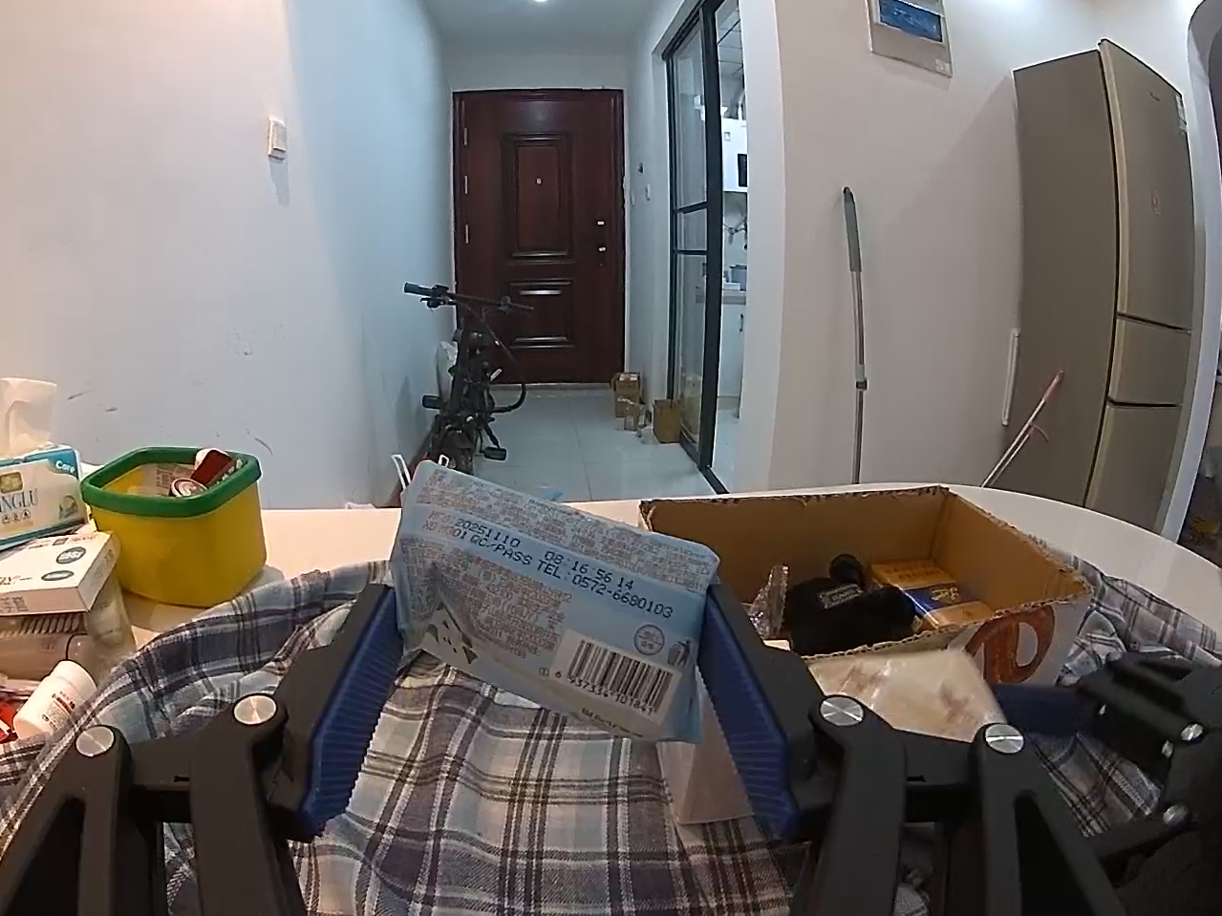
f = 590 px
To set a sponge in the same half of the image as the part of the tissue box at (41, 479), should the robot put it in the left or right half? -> left
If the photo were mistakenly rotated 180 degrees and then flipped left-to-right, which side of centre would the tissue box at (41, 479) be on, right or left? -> left
